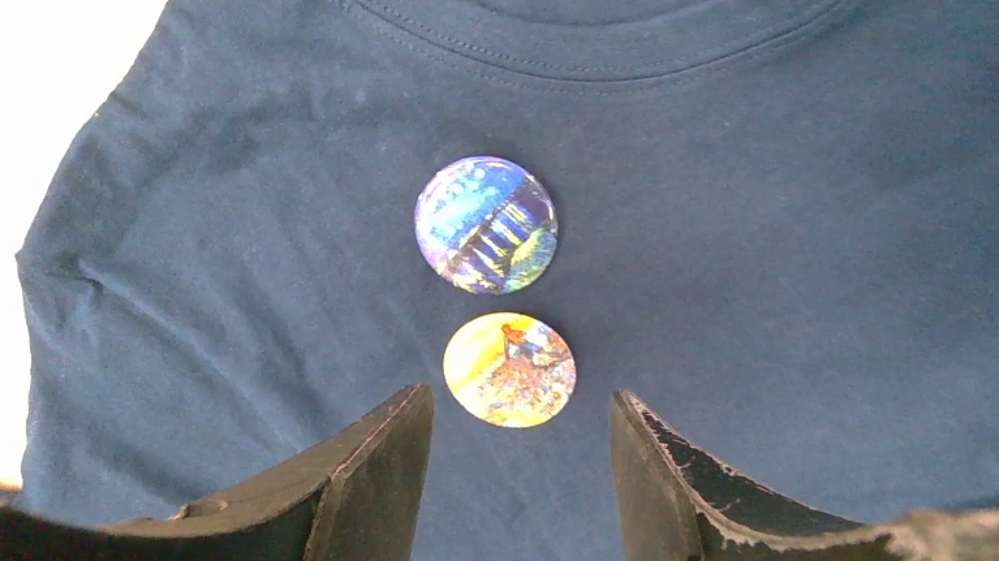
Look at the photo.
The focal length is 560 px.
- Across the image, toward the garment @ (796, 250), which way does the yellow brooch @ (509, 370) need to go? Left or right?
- right
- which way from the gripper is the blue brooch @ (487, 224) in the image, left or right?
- left
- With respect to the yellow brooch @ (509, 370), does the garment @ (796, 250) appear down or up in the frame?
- up
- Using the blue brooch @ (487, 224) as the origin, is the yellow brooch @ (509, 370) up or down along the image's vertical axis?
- down
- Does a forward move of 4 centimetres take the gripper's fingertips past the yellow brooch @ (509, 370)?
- yes
